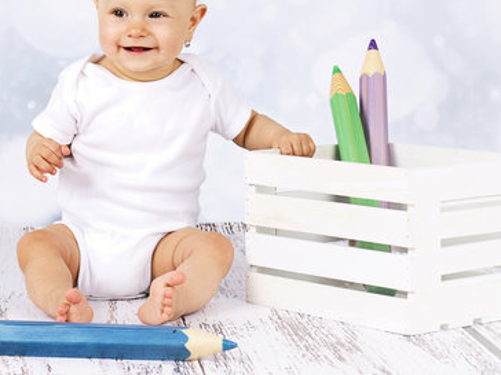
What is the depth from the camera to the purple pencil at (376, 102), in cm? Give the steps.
Opposite edges: (371, 38), (378, 165)
Actual span across the view ~ 12.6 cm
Span in pixels = sqrt((378 - 371)**2 + (165 - 38)**2) = 127 px
Focal length ~ 1950 px
Depth = focal length * actual span / span in pixels = 1950 * 12.6 / 127 = 193.5 cm
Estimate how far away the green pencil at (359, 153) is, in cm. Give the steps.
Opposite edges: (333, 67), (382, 295)
Actual span across the view ~ 23.1 cm
Span in pixels = sqrt((382 - 333)**2 + (295 - 67)**2) = 233 px
Depth = focal length * actual span / span in pixels = 1950 * 23.1 / 233 = 193.3 cm
